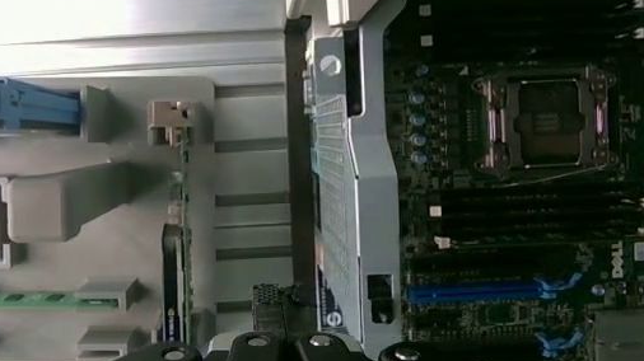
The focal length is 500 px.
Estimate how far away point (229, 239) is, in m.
0.37
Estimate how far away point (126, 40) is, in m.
0.37
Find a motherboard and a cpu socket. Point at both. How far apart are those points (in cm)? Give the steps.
Motherboard: at (526, 97), depth ≈ 34.5 cm
Cpu socket: at (545, 113), depth ≈ 34.5 cm
Difference in the image plane ≈ 1.8 cm
Depth difference = 34.5 - 34.5 = 0.0 cm
Distance = √(difference in the image plane² + depth difference²) = √(1.8² + 0.0²) = 1.8 cm
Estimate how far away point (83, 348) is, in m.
0.34
